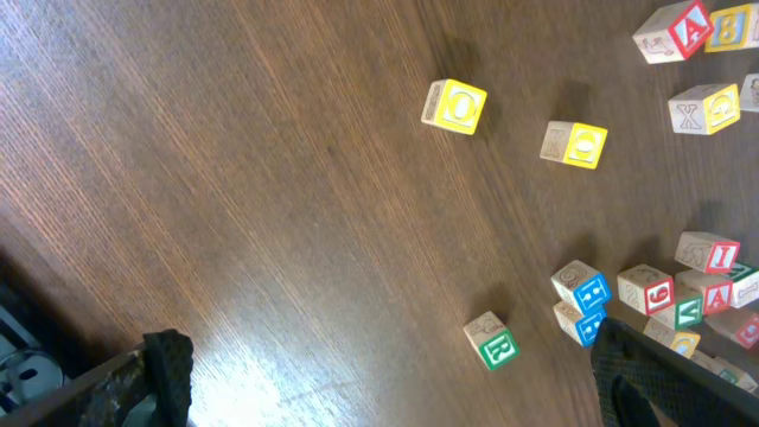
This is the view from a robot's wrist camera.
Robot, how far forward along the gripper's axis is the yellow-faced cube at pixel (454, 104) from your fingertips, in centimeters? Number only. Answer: 19
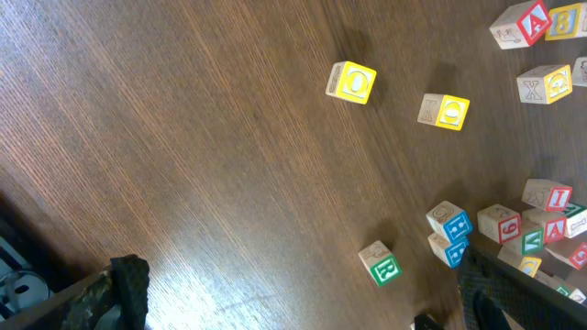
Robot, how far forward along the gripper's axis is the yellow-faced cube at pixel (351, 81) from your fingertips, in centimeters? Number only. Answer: 19
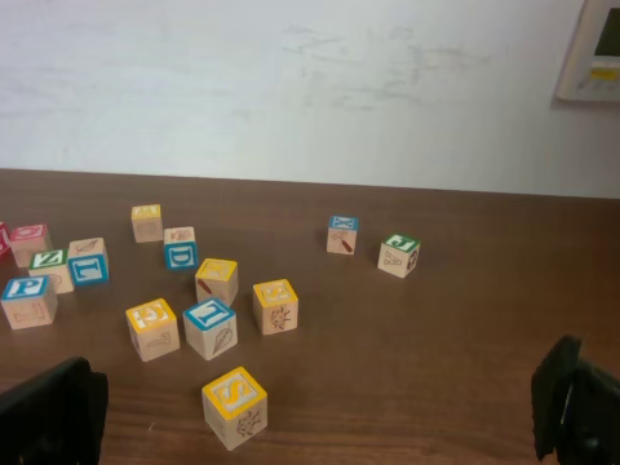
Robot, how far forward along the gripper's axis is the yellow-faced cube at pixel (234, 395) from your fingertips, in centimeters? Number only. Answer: 12
